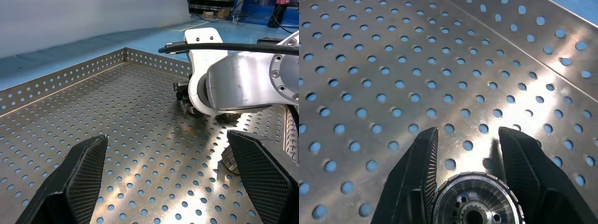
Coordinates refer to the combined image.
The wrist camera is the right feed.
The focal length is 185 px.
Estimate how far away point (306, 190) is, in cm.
9.7
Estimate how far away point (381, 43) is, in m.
0.145
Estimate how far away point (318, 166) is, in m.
0.103
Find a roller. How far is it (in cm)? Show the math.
Pixel: (476, 200)
Edges: (436, 197), (515, 197)
Apparent size = 515 − 436 = 79 px
Physical size ≈ 3.2 cm
Depth = focal length × physical size / apparent size = 185 × 3.2 / 79 = 7.5 cm
